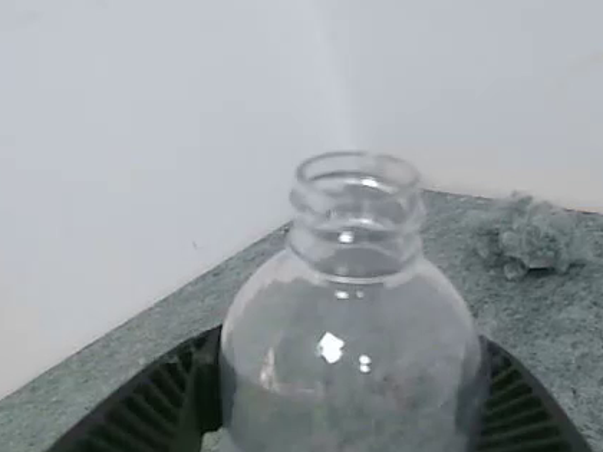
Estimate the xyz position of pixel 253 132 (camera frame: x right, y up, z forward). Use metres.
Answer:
(-0.042, 0.082, 0.565)

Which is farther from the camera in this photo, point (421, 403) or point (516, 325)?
point (516, 325)

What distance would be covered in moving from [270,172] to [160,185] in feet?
0.357

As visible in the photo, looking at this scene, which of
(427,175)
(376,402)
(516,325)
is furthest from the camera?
(427,175)

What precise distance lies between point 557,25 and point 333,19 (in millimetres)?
216

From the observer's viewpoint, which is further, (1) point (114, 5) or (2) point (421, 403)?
(1) point (114, 5)

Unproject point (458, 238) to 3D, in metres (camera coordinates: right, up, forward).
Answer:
(0.119, -0.010, 0.488)

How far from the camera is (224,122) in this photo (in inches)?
21.46

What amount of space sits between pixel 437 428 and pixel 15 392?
17.74 inches

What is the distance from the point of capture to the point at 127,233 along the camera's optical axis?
509mm

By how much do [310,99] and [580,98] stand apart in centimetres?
24.1

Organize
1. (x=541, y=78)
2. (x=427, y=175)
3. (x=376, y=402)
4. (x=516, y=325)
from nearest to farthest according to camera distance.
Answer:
(x=376, y=402)
(x=516, y=325)
(x=541, y=78)
(x=427, y=175)

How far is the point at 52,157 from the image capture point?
18.26 inches

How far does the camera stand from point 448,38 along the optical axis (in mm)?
506

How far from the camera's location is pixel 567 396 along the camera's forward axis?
1.036 ft

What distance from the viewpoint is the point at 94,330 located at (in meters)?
0.509

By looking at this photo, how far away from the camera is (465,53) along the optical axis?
50.2cm

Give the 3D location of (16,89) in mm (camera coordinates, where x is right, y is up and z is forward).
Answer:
(-193, 93, 441)

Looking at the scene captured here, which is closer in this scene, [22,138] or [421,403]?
[421,403]

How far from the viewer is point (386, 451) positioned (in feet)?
0.345

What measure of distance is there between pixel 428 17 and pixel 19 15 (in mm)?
300

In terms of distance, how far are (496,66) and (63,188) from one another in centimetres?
33.3

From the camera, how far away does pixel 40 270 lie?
0.475 meters
